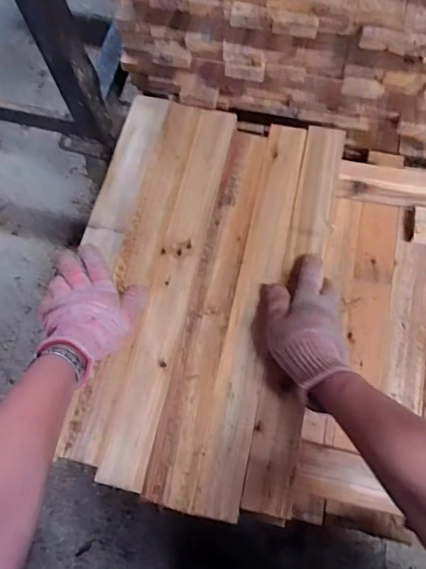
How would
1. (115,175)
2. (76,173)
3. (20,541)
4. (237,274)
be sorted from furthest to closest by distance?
(76,173), (115,175), (237,274), (20,541)

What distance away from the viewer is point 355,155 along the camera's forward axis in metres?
0.691

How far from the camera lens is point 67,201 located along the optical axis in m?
0.872

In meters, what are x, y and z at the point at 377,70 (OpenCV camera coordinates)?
(0.210, -0.271, 0.554)

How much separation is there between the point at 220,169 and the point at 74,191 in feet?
1.305

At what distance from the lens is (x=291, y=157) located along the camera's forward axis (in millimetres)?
608

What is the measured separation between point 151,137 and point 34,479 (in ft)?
1.531

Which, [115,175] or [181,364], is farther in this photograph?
[115,175]

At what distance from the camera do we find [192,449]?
47.4cm

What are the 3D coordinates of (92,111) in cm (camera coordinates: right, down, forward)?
(-18.0, -26.0, 65.2)

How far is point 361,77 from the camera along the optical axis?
1.840ft

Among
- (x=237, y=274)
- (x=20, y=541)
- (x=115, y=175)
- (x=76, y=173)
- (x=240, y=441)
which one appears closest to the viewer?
(x=20, y=541)

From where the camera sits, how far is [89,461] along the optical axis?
18.59 inches

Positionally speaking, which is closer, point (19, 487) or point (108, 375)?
point (19, 487)

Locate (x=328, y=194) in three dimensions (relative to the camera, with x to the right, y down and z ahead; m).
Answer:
(0.156, -0.122, 0.586)

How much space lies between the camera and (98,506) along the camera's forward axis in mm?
679

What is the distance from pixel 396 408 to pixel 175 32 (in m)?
0.537

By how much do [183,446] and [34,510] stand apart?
0.585 feet

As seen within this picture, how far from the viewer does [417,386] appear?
0.558m

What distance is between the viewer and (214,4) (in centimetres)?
52.5

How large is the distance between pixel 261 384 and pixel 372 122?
1.366 feet

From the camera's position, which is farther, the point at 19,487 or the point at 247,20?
the point at 247,20

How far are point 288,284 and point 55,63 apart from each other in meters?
0.415
